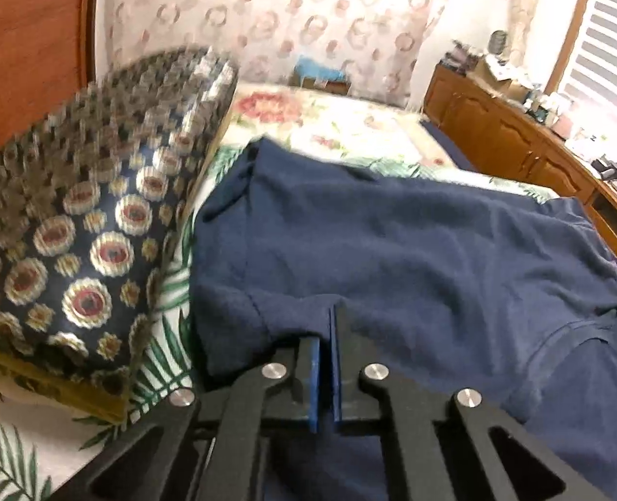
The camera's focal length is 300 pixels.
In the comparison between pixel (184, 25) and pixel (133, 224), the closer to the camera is pixel (133, 224).
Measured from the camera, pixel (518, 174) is 1.256 m away.
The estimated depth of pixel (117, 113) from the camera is 0.145 m.
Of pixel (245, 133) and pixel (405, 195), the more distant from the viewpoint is pixel (245, 133).
